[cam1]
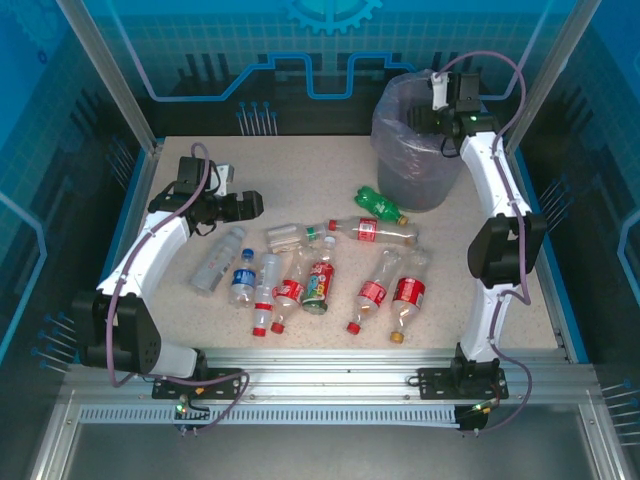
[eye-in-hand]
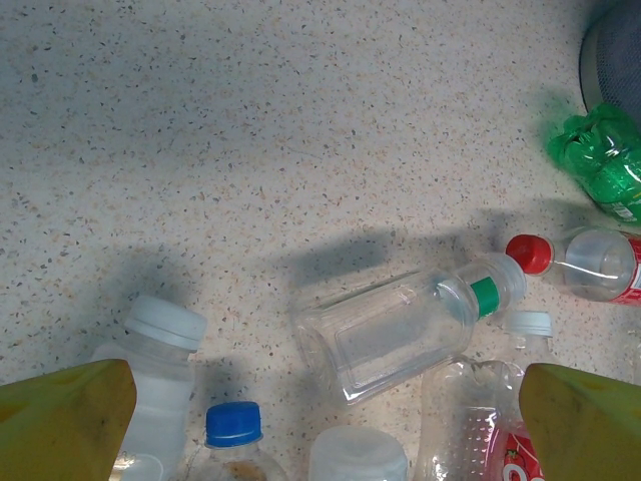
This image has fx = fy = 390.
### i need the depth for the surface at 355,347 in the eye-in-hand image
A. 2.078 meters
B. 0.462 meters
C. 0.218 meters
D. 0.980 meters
C.

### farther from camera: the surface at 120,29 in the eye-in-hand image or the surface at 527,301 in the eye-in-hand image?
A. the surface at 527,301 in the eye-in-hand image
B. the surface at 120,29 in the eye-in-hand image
A.

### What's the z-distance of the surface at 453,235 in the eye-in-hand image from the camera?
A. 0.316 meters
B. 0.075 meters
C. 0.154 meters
A.

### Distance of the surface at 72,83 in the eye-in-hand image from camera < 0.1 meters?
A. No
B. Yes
A.

